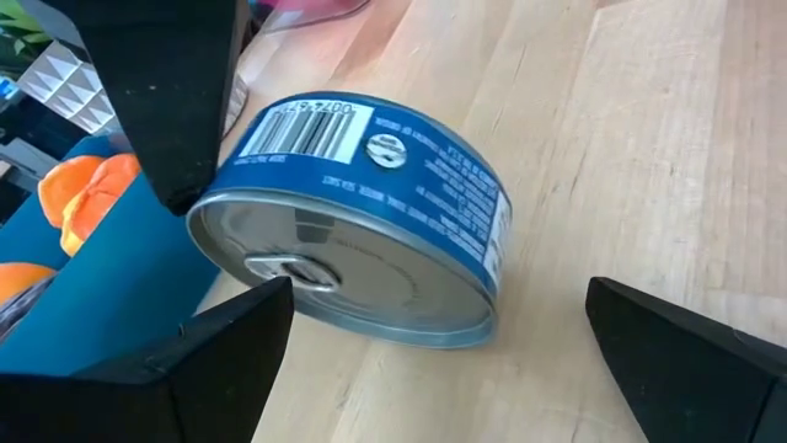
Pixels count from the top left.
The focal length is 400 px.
**Question:** How should the jaws travel relative to themselves to get to the tuna can @ column 353, row 203?
1: 0.7 inches to the left / 1.3 inches down / 0.9 inches back
2: 0.7 inches to the left / 1.3 inches up / 0.9 inches back
**Answer:** 2

